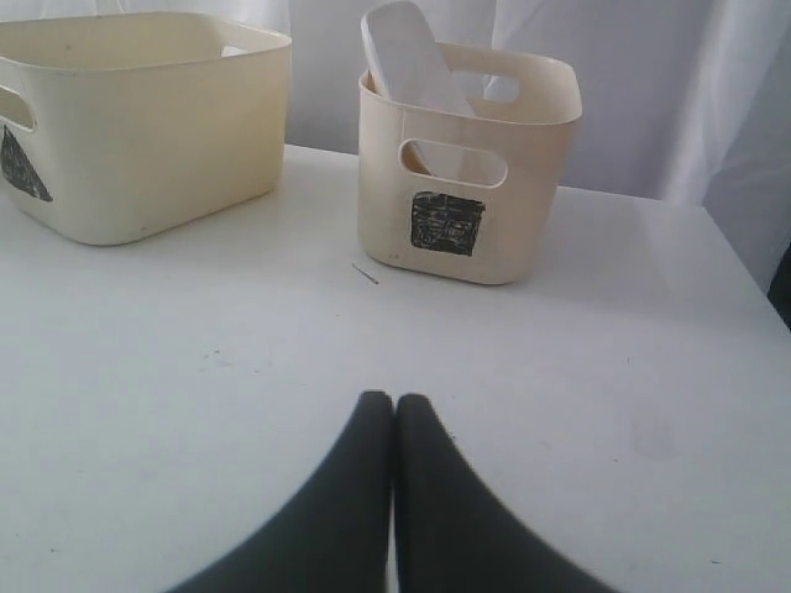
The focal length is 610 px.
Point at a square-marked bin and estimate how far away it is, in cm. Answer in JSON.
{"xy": [143, 120], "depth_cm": 47.6}
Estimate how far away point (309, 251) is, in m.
0.56
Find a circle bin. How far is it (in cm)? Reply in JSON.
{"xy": [471, 227], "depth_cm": 49.9}
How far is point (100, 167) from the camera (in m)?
0.48
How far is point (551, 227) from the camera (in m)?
0.66
